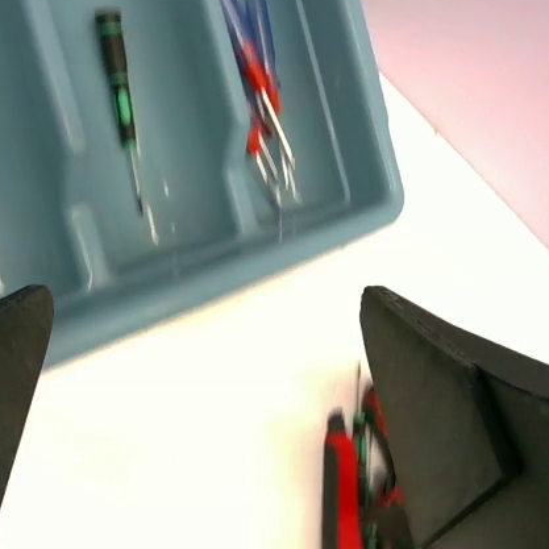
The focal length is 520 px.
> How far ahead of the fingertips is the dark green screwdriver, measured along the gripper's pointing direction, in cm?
26.2 centimetres
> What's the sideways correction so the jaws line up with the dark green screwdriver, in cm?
left by 7.5 centimetres
